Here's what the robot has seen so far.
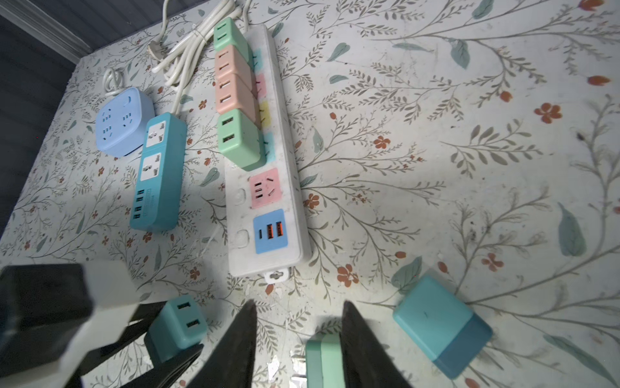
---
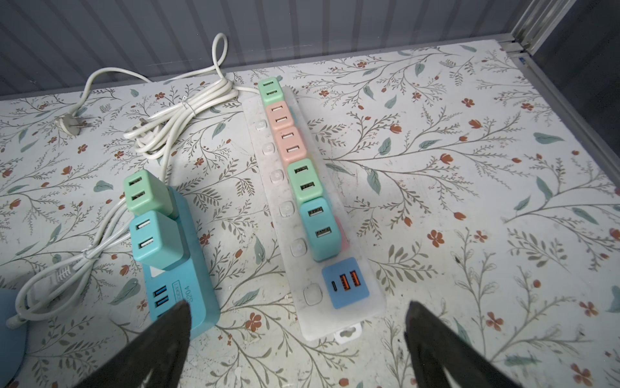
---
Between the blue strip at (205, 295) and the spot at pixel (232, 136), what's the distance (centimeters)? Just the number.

21

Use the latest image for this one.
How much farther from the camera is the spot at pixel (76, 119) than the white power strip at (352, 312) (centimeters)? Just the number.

18

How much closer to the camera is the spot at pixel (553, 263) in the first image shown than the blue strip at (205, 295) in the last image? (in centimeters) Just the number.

6

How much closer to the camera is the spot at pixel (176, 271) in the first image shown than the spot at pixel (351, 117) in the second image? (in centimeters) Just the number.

6

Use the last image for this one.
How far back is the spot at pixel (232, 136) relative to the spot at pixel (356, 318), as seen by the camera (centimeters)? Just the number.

15

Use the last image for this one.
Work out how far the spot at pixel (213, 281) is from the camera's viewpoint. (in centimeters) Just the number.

24

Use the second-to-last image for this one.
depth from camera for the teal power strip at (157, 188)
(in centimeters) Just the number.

28

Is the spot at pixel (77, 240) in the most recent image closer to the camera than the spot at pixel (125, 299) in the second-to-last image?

no

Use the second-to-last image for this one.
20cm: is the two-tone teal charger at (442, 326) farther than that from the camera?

no

